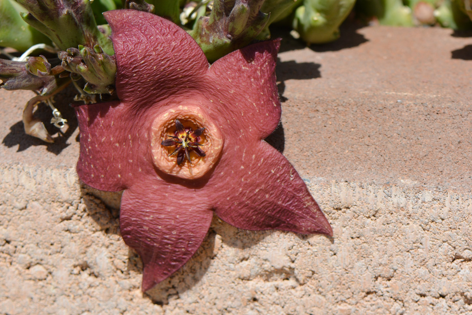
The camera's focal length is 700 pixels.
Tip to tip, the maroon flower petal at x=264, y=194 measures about 3 centimeters.
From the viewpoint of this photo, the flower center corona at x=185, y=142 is 19 centimeters away.
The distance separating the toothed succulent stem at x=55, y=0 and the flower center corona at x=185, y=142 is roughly 5 centimeters.
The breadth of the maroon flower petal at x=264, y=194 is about 2 centimeters.
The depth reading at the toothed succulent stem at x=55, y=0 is 19 centimeters.
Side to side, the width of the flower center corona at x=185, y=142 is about 2 centimeters.
